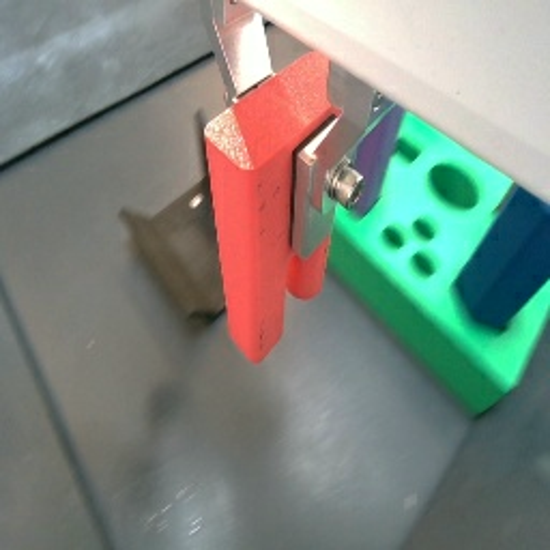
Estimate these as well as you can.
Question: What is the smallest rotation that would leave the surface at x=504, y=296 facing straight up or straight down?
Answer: about 90°

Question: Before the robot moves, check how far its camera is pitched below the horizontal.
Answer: about 55°

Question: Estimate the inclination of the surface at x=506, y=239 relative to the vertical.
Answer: about 0°

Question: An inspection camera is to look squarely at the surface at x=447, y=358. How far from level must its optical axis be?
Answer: about 1°

